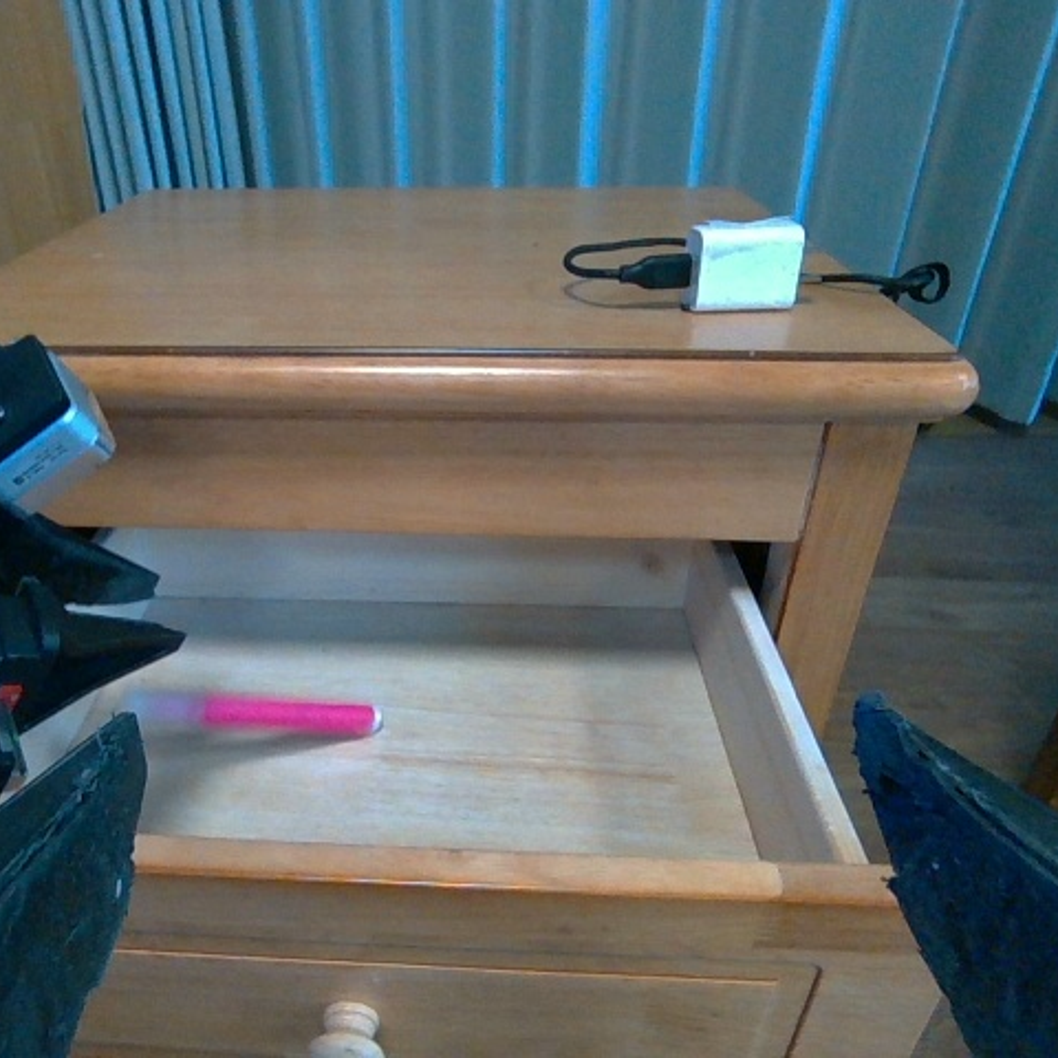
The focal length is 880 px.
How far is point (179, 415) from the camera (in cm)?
38.5
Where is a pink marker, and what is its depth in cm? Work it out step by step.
Position in the image: (164, 706)
Opposite edges: (124, 704), (379, 721)
Size in pixels = √((379 − 124)² + (721 − 704)²) = 256 px
True size ≈ 13.9 cm
Distance = focal length × true size / size in pixels = 880 × 13.9 / 256 = 47.8 cm
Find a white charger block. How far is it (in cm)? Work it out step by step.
Position in the image: (748, 263)
Opposite edges: (694, 266), (802, 262)
Size in pixels = √((802 − 694)² + (266 − 262)²) = 108 px
True size ≈ 4.9 cm
Distance = focal length × true size / size in pixels = 880 × 4.9 / 108 = 39.9 cm
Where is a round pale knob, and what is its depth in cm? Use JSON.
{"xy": [351, 1023], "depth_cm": 28.1}
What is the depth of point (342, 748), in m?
0.443
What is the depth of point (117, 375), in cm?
36.8
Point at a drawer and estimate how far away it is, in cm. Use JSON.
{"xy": [389, 871], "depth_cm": 25.4}
